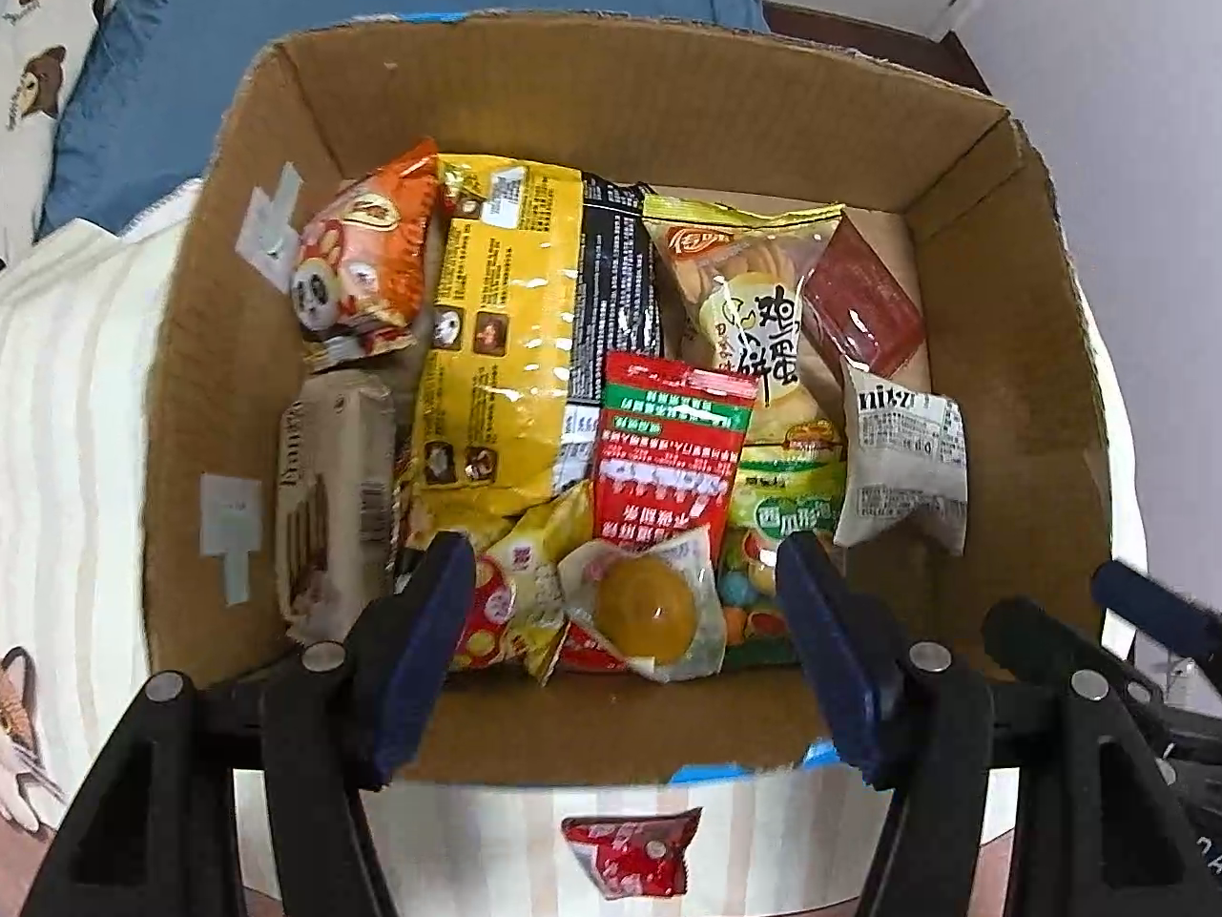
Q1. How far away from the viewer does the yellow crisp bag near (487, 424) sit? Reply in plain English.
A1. It's about 220 millimetres away.

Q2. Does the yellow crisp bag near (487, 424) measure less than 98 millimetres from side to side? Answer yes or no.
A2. Yes

